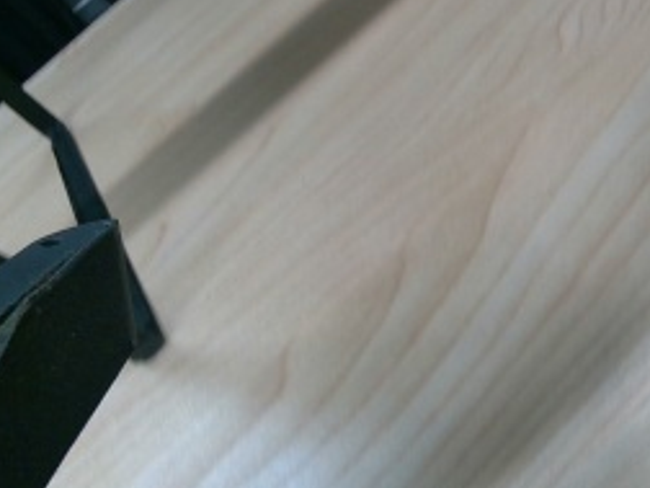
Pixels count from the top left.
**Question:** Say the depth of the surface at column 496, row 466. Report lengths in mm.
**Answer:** 147

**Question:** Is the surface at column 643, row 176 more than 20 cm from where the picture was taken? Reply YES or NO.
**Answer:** NO

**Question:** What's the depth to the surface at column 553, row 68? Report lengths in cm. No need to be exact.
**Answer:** 21

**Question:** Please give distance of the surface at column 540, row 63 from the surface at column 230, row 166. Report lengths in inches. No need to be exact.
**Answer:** 6

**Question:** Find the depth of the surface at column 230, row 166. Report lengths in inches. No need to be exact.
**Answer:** 11

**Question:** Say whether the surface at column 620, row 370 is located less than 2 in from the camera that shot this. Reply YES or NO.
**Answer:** NO

